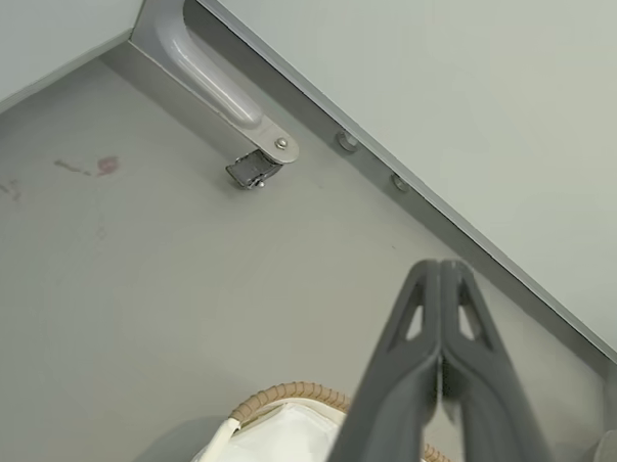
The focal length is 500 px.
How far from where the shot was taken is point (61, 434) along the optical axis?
446mm

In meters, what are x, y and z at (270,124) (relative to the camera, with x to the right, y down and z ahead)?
(-0.040, -0.126, 0.618)

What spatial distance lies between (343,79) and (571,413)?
64.6 cm

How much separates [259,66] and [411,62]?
25.6 centimetres

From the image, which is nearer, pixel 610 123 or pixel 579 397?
pixel 610 123

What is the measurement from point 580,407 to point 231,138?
0.71 metres

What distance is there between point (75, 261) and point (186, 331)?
0.12 meters

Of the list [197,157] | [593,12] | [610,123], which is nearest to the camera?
[593,12]

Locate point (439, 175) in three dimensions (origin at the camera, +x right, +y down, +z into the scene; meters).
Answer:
(0.185, -0.081, 0.691)

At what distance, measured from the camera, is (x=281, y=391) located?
0.38 metres

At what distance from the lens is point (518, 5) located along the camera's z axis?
0.51 m

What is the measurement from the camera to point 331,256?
2.190 ft

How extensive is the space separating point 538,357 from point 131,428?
0.62 meters

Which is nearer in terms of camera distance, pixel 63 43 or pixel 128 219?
pixel 63 43

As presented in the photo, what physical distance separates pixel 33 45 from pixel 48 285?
202 millimetres

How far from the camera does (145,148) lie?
2.015 ft

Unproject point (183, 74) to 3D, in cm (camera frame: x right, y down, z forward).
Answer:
(-12.7, -16.6, 57.5)

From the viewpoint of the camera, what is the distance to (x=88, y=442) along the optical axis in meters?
0.45

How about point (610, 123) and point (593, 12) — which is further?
point (610, 123)

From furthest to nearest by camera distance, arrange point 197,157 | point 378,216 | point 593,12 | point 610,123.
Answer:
point 378,216 → point 197,157 → point 610,123 → point 593,12

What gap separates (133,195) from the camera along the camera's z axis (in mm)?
579

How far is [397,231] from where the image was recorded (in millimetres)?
754

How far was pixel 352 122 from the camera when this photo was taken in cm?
69.3
